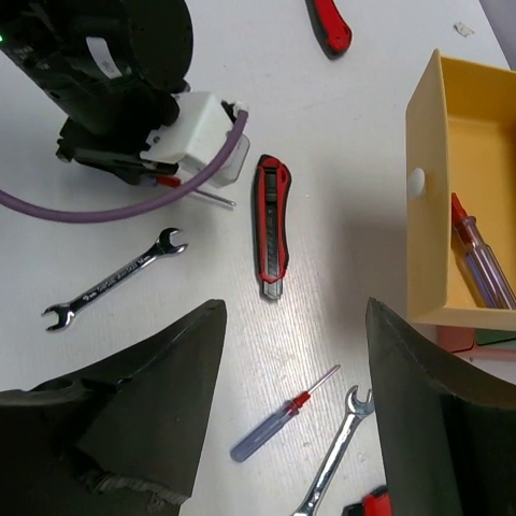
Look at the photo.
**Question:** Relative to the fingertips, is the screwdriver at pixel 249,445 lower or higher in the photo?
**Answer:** The screwdriver at pixel 249,445 is lower in the photo.

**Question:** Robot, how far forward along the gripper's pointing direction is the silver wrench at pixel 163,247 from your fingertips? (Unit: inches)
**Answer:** 8 inches or so.

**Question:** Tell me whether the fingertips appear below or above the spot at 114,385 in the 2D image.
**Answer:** The fingertips appear above the spot at 114,385 in the 2D image.

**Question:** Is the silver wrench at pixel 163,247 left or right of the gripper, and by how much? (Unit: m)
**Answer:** Close to 0.14 metres left.

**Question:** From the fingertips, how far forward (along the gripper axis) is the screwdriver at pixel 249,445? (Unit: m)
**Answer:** Around 0.03 metres forward.

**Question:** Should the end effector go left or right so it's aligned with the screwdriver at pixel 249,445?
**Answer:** Left, judging by the image.

